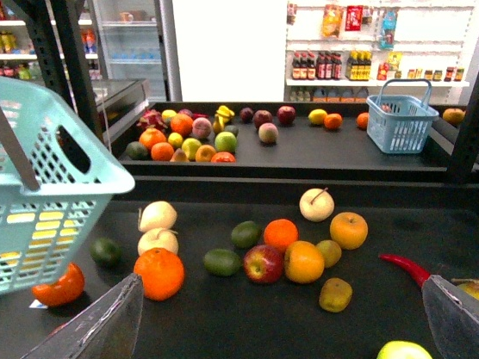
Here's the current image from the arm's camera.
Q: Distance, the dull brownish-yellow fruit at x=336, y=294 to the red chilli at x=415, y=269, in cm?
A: They're about 21.2 centimetres apart.
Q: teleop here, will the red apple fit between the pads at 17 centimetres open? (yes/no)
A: yes
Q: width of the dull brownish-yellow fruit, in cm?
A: I'd say 5.6 centimetres.
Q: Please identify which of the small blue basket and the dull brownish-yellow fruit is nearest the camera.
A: I'd say the dull brownish-yellow fruit.
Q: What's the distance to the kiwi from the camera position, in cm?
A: Maybe 74.5 centimetres.
